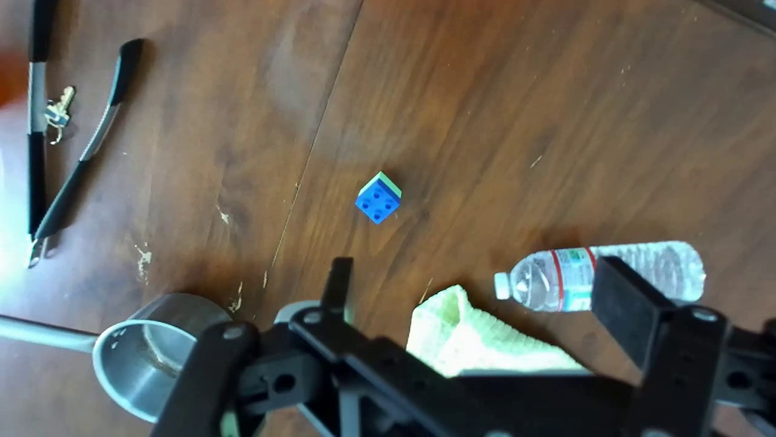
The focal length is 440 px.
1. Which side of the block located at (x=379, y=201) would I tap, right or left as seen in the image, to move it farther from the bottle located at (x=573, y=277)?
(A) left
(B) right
B
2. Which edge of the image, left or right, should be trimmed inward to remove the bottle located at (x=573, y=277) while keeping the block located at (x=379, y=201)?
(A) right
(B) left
A
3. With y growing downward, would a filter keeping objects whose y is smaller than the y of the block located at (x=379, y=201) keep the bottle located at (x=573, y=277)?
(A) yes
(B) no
B
